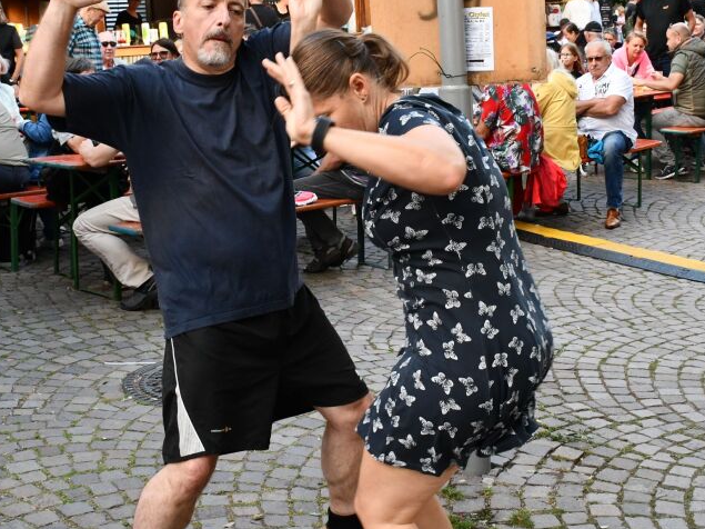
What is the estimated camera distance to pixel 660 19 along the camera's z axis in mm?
13279

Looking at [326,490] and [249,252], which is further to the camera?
[326,490]

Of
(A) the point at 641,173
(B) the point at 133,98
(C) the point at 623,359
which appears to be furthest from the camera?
(A) the point at 641,173

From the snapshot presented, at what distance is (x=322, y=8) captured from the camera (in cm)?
360

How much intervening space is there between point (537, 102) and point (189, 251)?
658cm

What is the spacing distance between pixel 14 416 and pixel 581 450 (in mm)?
2565

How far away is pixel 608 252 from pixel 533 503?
4.41 metres

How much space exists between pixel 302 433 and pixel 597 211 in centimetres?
562

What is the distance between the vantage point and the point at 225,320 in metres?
3.36

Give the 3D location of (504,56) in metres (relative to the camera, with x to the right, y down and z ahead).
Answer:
(0.68, -0.92, 5.22)

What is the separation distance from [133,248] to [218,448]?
172 inches

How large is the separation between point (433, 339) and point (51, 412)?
3.14 m

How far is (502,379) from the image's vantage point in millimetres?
2873

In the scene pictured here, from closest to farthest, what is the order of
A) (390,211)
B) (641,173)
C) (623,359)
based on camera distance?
1. (390,211)
2. (623,359)
3. (641,173)

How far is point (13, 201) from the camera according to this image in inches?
325

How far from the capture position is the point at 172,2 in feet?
65.5

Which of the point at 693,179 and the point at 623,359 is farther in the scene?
the point at 693,179

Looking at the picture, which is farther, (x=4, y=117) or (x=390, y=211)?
(x=4, y=117)

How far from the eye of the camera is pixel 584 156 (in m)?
10.4

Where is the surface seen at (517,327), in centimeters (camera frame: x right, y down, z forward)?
(40, 15, 288)

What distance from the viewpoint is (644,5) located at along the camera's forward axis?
13.3 meters

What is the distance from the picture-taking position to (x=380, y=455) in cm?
292

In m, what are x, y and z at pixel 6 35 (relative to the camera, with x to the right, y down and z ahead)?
(-4.10, -2.71, 13.80)
